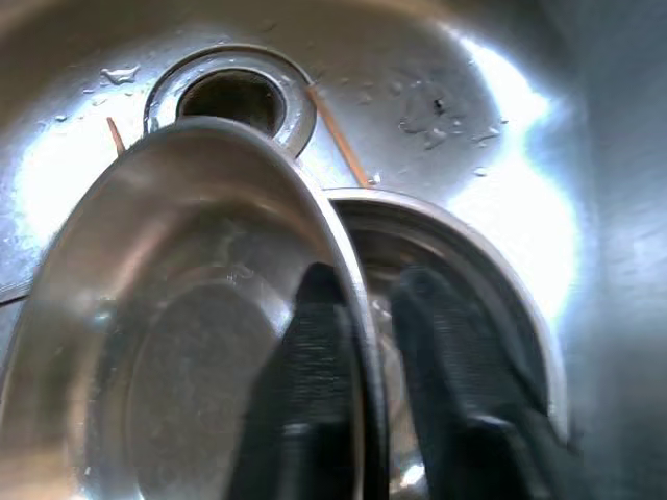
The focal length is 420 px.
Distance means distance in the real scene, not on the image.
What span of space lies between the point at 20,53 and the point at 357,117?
0.220 meters

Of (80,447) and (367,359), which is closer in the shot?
(367,359)

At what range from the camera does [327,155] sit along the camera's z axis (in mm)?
266

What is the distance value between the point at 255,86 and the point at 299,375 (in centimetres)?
25.7

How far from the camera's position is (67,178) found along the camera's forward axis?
9.76 inches

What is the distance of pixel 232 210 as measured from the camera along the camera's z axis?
0.155m

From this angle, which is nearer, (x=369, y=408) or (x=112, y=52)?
(x=369, y=408)

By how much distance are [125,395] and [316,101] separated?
20.1 cm

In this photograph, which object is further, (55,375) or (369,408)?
(55,375)

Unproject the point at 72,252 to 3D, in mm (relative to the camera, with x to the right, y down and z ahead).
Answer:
(-103, 3, 166)

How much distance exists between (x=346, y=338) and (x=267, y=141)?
0.199ft

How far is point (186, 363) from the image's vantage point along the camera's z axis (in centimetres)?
15.9

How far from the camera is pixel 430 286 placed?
84mm

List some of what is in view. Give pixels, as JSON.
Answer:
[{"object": "smaller steel bowl", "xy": [501, 297]}]

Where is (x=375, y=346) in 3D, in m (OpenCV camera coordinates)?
(0.008, 0.018, 0.075)

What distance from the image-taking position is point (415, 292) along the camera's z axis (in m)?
0.084

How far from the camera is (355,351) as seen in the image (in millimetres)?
73

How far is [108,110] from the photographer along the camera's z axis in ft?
0.875
